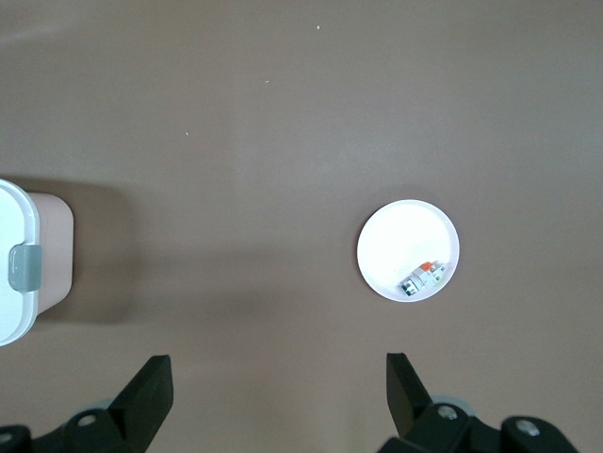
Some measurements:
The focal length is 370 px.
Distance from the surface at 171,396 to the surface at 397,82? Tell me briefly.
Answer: 0.628 m
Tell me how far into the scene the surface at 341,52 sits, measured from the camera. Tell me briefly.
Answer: The depth is 0.633 m.
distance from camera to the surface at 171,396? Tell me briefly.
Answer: Approximately 0.148 m.
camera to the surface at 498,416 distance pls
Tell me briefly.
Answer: 0.699 m, roughly.
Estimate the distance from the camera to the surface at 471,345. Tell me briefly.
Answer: Close to 0.684 m.
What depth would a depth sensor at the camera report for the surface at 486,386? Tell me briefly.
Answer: 0.692 m, roughly.
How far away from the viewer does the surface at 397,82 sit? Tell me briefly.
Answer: I'd estimate 0.640 m.
